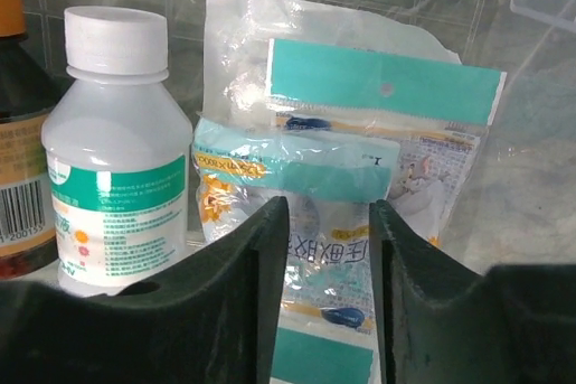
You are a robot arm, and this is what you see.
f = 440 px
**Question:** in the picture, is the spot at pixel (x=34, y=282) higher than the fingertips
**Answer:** No.

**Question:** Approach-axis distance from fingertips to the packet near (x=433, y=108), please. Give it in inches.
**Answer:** About 1.0 in, forward only.

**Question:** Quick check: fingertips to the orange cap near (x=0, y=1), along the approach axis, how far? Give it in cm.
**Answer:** 3.4 cm.

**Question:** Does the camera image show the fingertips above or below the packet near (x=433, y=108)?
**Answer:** In the camera image, the fingertips are below the packet near (x=433, y=108).

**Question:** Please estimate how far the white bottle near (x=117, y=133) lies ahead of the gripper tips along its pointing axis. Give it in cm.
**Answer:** Roughly 0.6 cm ahead of the tips.

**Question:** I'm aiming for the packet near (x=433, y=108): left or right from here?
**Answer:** It's right for the packet near (x=433, y=108).

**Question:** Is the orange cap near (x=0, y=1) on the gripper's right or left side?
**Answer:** From what I can see, left.

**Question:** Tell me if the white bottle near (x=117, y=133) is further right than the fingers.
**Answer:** no

